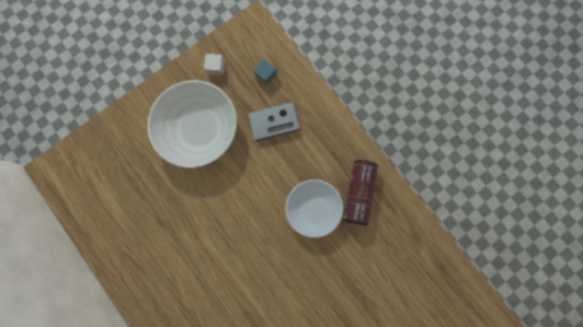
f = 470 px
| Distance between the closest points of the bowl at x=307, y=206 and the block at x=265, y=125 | 0.119 metres |
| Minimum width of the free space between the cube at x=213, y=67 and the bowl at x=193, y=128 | 0.041 metres |
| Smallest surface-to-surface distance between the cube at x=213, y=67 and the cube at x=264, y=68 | 0.074 metres |
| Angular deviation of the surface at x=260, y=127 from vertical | 90° |
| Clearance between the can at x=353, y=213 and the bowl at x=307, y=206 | 0.007 metres |
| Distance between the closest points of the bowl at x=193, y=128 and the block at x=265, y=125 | 0.036 metres |
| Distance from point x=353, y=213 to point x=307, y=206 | 0.109 metres |
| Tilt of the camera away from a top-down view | 8° |
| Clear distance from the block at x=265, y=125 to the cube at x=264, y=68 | 0.059 metres |
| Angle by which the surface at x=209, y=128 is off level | 0° |
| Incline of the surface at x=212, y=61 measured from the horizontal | 0° |
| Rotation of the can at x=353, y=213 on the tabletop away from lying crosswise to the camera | 79° |
